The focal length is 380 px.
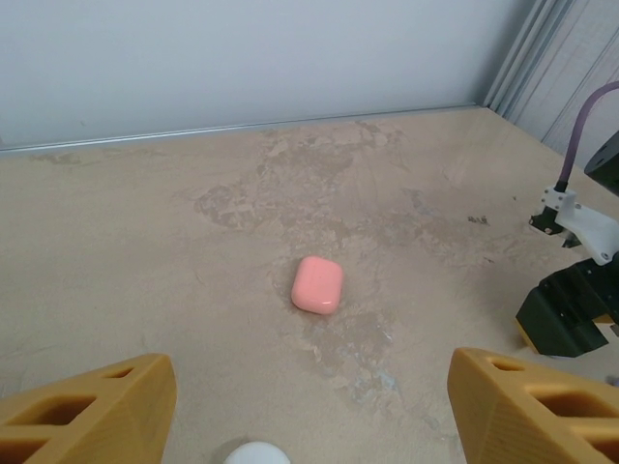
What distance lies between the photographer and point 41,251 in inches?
13.72

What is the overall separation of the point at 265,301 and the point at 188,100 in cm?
39.6

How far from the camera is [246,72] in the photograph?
23.97 inches

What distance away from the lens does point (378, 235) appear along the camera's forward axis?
1.454ft

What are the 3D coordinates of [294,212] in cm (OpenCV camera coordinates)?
(-1.3, -2.1, 44.9)

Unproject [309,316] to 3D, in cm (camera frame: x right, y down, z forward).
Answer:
(0.4, 8.0, 34.7)

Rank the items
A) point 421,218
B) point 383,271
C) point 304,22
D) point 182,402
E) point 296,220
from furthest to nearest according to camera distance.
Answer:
point 304,22
point 421,218
point 296,220
point 383,271
point 182,402

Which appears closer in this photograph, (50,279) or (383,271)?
(50,279)

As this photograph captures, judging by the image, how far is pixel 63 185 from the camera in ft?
1.37

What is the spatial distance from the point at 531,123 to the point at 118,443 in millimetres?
924

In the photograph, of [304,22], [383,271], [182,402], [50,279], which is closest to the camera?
[182,402]

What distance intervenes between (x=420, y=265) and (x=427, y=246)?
0.121ft

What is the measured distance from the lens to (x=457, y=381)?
8.5cm

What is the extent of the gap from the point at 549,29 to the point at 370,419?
80.0cm

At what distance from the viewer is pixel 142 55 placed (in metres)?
0.52

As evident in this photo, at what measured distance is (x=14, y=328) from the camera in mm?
293

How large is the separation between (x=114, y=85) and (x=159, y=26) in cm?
10.5

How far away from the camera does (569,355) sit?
11.99 inches

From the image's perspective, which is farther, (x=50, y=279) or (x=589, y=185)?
(x=589, y=185)

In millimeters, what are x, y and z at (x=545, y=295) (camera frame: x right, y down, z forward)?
(206, 56, 319)

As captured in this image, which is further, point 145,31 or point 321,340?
point 145,31

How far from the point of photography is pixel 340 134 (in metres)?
0.60

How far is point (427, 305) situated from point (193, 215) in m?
0.27
